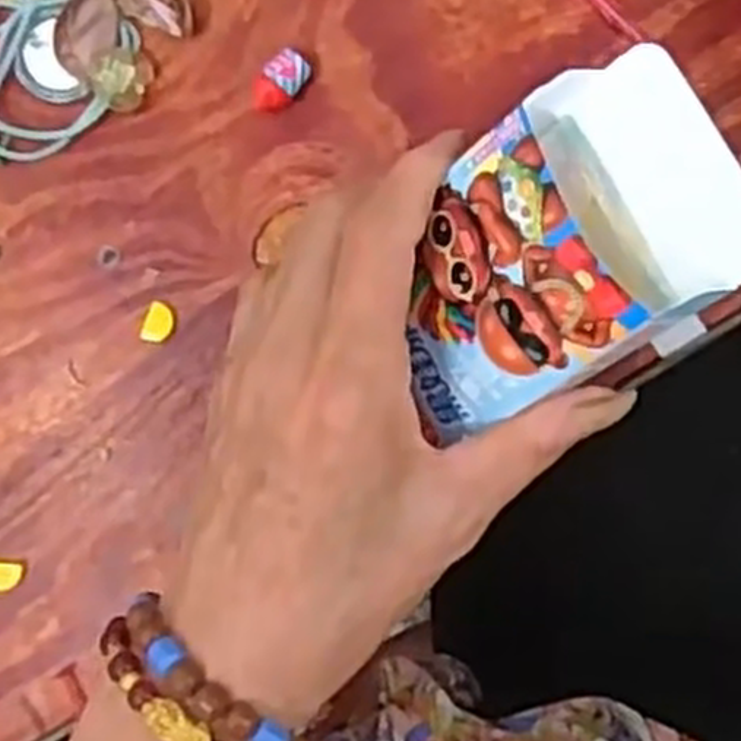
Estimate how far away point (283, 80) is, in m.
0.368
